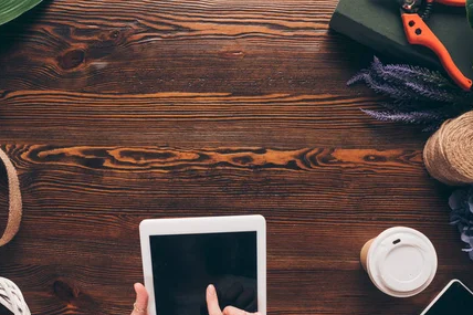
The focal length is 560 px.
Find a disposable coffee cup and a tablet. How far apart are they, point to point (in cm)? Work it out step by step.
Disposable coffee cup: pixel (400, 261), depth ≈ 78.5 cm
Tablet: pixel (192, 274), depth ≈ 77.8 cm
Offset in the image plane ≈ 28.9 cm
Depth offset = 78.5 - 77.8 = 0.7 cm
Total distance = sqrt(offset in the image plane^2 + depth offset^2) = sqrt(28.9^2 + 0.7^2) = 28.9 cm
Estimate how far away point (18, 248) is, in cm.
84.4
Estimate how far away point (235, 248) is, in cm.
77.5
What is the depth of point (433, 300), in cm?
84.2
